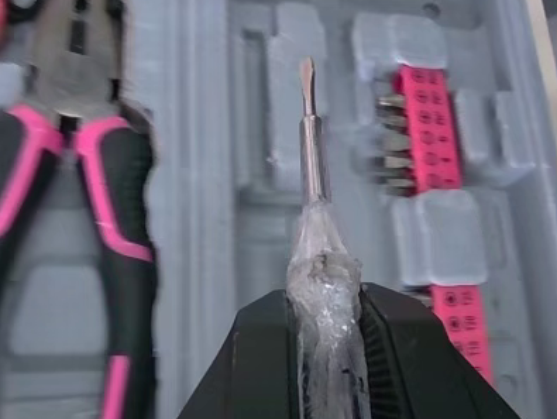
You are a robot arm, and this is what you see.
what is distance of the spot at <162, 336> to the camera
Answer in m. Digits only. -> 0.154
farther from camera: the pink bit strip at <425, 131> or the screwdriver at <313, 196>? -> pink bit strip
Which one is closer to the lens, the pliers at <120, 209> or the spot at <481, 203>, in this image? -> pliers at <120, 209>
